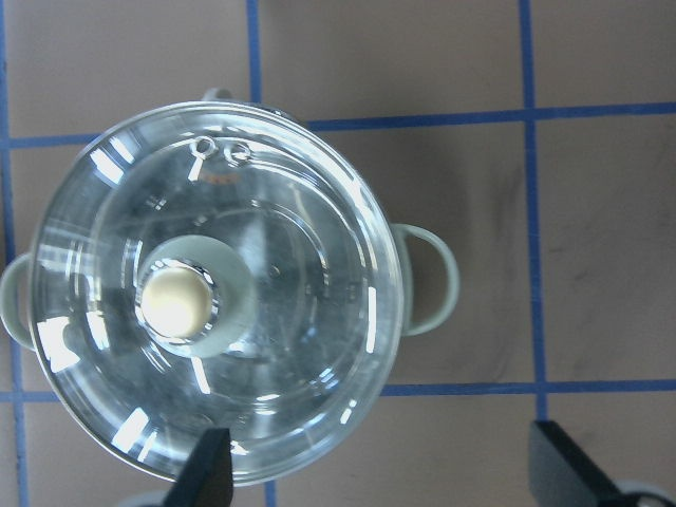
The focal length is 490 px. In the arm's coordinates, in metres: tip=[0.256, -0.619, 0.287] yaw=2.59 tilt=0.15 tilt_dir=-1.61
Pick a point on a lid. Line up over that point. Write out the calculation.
Lid: pixel (217, 277)
Where the gripper would land: (378, 355)
Gap right in the image ≈ -0.093 m
Gap up in the image ≈ 0.051 m
Image right, in the arm's axes = (cos(yaw), sin(yaw)) = (cos(2.59), sin(2.59)) = (-0.852, 0.524)
Image up, in the arm's axes = (-sin(yaw), cos(yaw)) = (-0.524, -0.852)
Move = gap right · image right + gap up · image up = -0.093 · (-0.852, 0.524) + 0.051 · (-0.524, -0.852) = (0.053, -0.092) m
Target = tip + move = (0.256, -0.619) + (0.053, -0.092) = (0.309, -0.711) m
Length of the move = √(0.053² + (-0.092)²) = 0.106 m
Lined up to begin with (within 0.02 m)? 0.106 ≥ 0.02, so no
